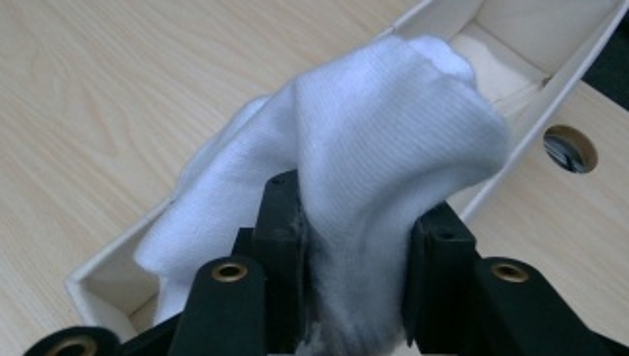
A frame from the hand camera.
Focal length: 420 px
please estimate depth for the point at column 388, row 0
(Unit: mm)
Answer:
424 millimetres
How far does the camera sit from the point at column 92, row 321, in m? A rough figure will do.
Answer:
0.16 metres
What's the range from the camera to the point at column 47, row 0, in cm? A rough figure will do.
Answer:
36 centimetres
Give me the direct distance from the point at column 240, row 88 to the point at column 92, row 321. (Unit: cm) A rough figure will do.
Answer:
23 centimetres
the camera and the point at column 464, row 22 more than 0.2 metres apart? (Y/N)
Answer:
Y
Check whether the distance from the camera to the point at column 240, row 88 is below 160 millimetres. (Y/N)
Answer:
N
